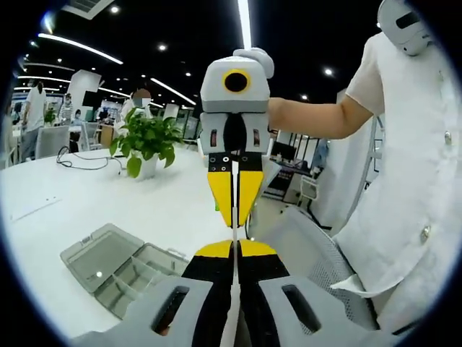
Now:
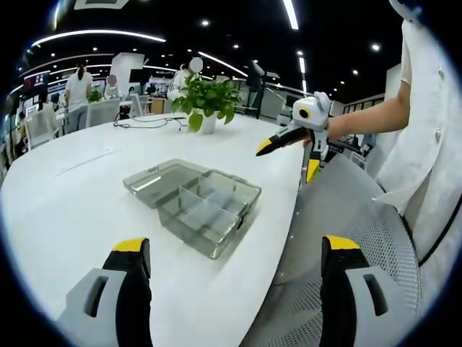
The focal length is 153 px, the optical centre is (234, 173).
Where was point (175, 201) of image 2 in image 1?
[113, 286]
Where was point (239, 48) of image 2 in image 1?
[190, 76]
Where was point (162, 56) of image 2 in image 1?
[118, 79]
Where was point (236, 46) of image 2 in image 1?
[188, 74]
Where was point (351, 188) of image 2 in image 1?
[308, 254]
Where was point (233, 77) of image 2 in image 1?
[183, 106]
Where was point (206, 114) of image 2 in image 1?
[145, 157]
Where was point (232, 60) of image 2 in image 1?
[182, 88]
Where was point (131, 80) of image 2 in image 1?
[84, 103]
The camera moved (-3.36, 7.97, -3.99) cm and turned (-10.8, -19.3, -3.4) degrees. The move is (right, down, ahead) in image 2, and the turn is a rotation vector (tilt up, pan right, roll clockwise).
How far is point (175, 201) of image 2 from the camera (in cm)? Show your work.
Same point in image 1: (113, 286)
Lens distortion: too large to triangulate
Depth by eye ≈ 24.0 cm
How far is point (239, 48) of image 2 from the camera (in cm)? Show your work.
Same point in image 1: (190, 76)
Lens distortion: too large to triangulate
Depth by eye ≈ 340.9 cm
